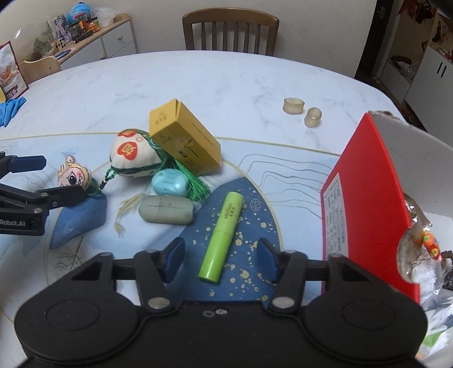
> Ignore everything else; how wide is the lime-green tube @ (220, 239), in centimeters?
Approximately 1.7 centimeters.
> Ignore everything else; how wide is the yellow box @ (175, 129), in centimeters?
Approximately 4.1 centimeters.
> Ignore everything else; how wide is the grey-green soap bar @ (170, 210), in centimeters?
Approximately 2.6 centimeters.
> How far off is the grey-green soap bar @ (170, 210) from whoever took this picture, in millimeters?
Roughly 184 millimeters.
